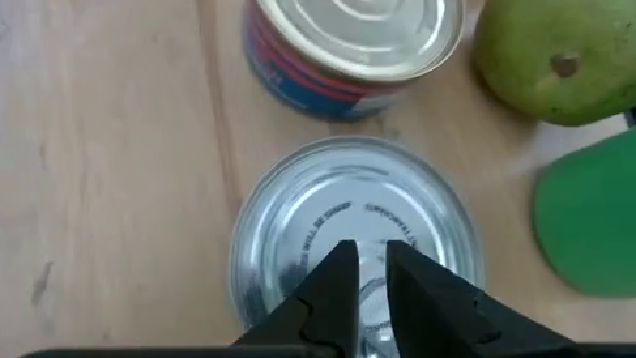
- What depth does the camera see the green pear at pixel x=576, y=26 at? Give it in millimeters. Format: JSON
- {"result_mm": 160}
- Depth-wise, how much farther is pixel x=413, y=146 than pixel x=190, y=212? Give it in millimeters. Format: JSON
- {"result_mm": 36}
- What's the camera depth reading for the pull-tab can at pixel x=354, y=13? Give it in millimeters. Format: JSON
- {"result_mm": 150}
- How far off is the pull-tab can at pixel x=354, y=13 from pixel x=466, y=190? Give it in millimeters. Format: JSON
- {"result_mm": 96}
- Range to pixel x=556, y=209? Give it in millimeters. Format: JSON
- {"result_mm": 180}
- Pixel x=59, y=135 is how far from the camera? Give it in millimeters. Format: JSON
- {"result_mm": 150}
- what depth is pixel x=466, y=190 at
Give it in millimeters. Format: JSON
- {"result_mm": 194}
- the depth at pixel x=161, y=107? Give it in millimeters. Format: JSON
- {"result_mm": 164}
